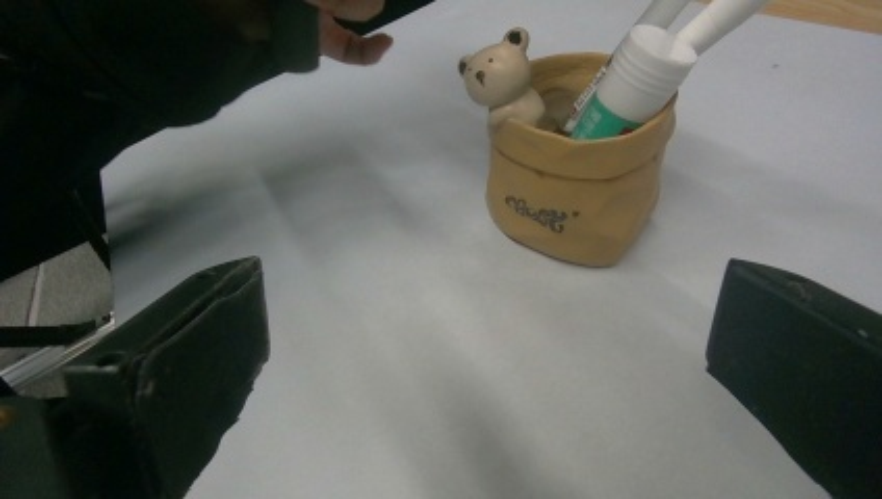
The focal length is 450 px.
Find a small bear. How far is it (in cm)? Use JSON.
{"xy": [494, 69], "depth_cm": 17.6}
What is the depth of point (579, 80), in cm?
21.7
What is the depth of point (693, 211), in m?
0.23
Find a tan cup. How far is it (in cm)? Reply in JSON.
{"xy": [571, 188], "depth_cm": 18.7}
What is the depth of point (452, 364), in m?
0.20
